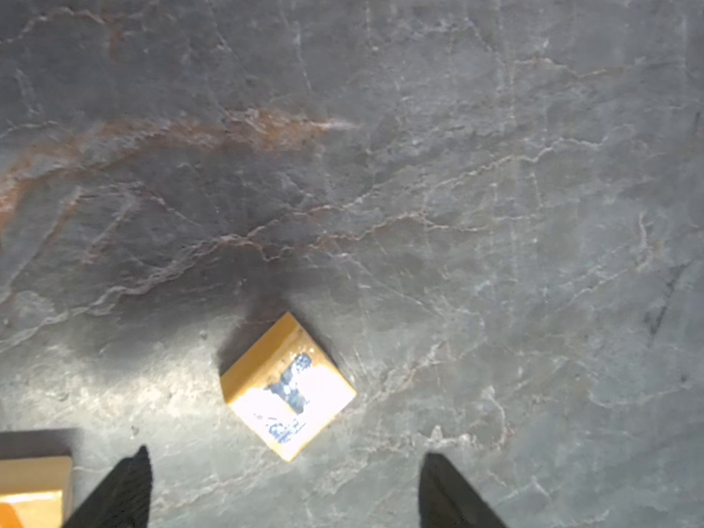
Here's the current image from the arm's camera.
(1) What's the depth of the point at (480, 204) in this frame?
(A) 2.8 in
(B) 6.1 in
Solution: B
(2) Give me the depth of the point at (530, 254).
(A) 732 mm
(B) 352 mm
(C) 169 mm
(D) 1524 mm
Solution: C
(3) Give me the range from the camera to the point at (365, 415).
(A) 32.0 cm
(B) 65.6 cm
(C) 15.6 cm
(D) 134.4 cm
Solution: C
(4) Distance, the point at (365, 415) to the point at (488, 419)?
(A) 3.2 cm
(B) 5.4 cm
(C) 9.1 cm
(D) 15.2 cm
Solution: B
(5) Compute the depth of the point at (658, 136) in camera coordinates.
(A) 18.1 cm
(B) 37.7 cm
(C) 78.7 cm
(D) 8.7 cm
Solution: A
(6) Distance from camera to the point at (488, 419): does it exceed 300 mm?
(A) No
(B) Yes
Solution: A
